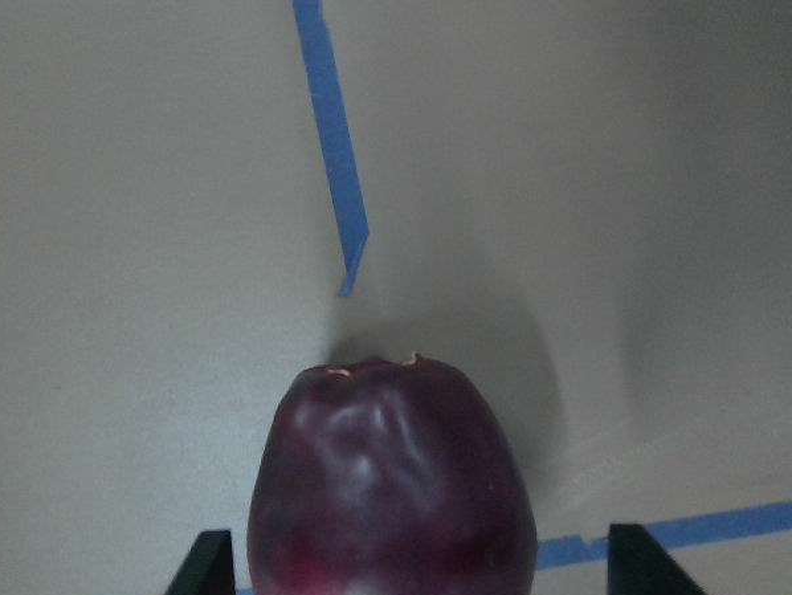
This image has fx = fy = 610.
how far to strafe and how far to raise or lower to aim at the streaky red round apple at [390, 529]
Left 0.3 inches and up 0.2 inches
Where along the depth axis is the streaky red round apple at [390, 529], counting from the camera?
Roughly 6.1 inches
